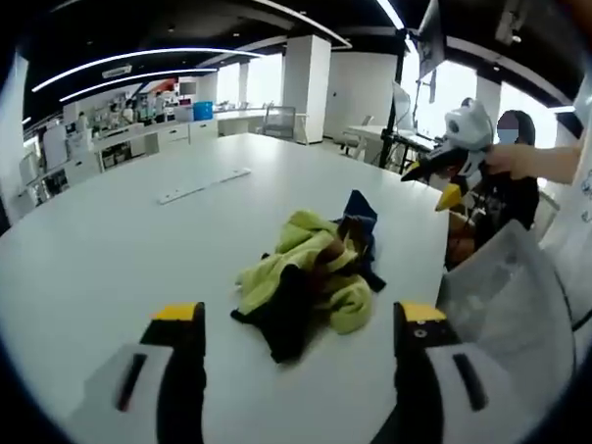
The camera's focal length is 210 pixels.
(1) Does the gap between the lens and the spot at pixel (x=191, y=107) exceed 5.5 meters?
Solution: no
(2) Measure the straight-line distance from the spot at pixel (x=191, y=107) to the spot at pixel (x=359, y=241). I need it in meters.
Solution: 2.95 meters
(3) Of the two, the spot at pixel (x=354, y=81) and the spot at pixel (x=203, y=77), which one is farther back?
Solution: the spot at pixel (x=203, y=77)
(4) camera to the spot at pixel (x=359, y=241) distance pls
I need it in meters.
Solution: 0.29 meters
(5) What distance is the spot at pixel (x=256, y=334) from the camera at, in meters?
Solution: 0.21 meters
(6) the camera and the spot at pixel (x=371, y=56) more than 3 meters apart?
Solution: yes
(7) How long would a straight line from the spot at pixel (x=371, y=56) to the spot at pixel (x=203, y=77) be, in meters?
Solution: 5.94 meters
